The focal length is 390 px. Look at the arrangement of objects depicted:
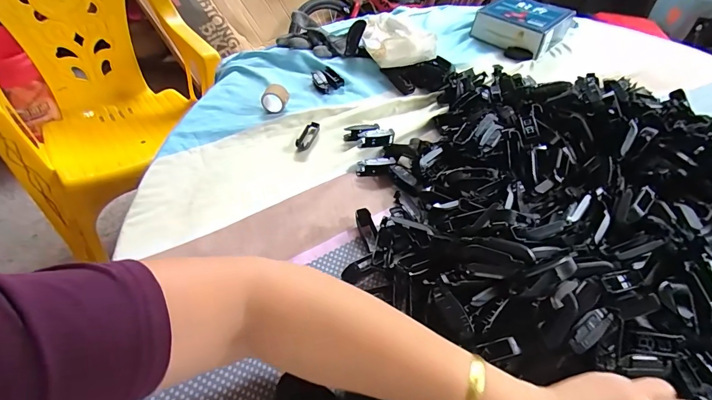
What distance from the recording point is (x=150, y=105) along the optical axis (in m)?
1.36

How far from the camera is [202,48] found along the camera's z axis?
117.8 centimetres

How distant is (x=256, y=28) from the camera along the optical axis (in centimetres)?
226.3

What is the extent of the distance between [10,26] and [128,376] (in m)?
1.44

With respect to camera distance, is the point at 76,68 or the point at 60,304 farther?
the point at 76,68

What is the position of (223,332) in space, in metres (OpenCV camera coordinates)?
(-0.084, 0.083, 0.243)

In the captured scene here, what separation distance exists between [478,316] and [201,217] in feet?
1.01

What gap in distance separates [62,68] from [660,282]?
1.60 metres

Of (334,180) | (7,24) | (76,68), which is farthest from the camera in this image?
(76,68)

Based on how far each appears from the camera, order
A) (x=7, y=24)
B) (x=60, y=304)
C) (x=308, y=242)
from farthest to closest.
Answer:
(x=7, y=24)
(x=308, y=242)
(x=60, y=304)

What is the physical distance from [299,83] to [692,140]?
1.740ft

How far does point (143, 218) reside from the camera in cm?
41.7

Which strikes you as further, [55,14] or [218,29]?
[218,29]

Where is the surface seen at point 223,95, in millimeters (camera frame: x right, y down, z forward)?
(-202, -160, 590)

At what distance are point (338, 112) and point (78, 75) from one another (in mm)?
1192

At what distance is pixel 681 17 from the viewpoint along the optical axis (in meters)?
2.04

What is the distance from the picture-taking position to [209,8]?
6.882 feet

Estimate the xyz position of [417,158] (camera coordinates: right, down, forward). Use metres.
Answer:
(0.075, -0.051, 0.471)

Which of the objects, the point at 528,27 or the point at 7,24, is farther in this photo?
the point at 7,24

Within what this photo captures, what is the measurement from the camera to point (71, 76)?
4.189 feet

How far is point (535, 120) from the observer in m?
0.49

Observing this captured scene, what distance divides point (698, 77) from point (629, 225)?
560mm

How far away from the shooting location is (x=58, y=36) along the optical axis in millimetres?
1234
